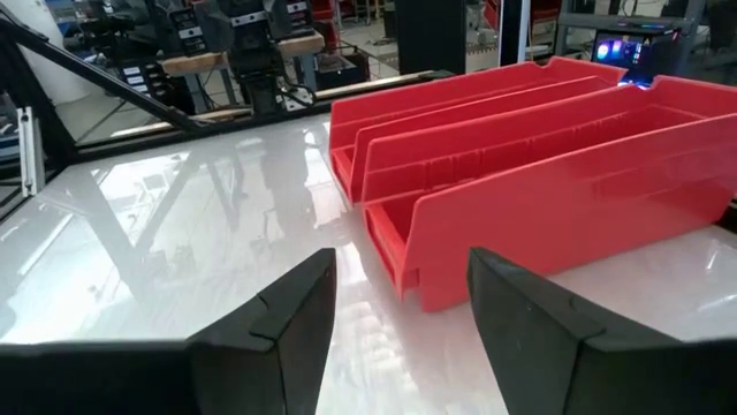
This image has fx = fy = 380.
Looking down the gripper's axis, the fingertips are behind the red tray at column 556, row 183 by 5.1 in.
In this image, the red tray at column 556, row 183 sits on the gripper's right.
